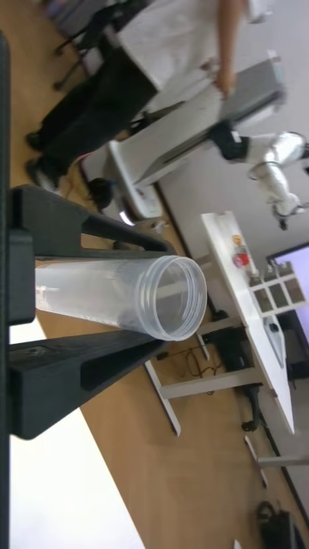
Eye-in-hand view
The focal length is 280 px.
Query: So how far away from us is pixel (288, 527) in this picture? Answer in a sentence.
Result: The camera's distance to pixel (288, 527) comes out to 2.16 m.
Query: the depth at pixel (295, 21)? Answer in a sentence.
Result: Pixel (295, 21) appears at a camera distance of 2.25 m.
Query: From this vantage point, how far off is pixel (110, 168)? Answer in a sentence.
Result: Pixel (110, 168) lies at roughly 1.85 m from the camera.
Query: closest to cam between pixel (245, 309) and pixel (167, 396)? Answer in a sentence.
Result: Between pixel (245, 309) and pixel (167, 396), the one that comes first in depth is pixel (245, 309).
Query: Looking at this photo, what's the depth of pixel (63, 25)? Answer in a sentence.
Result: Relative to the camera, pixel (63, 25) sits at a depth of 2.49 m.
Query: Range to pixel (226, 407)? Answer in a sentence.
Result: The range from the camera to pixel (226, 407) is 2.60 m.
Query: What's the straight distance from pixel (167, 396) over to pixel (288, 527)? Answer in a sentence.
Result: As the crow flies, pixel (167, 396) to pixel (288, 527) is 1.63 m.
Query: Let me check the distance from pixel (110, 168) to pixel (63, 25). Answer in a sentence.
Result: The actual distance between pixel (110, 168) and pixel (63, 25) is close to 1.75 m.
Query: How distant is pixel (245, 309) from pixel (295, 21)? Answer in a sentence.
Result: The direct distance between pixel (295, 21) and pixel (245, 309) works out to 2.48 m.
